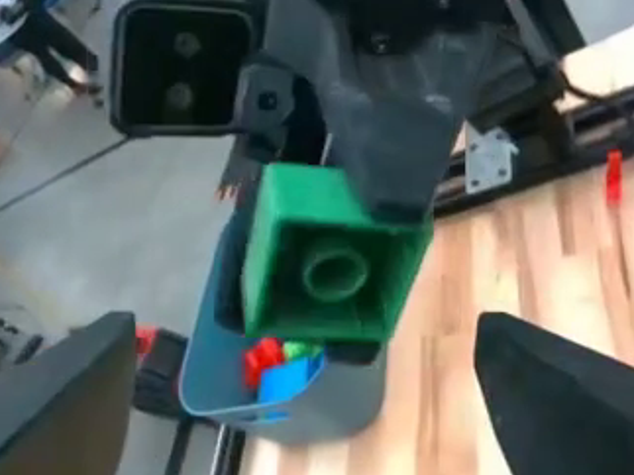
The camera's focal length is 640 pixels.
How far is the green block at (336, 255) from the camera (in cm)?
13.5
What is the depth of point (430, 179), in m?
0.129
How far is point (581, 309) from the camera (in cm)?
55.4
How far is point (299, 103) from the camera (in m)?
0.207
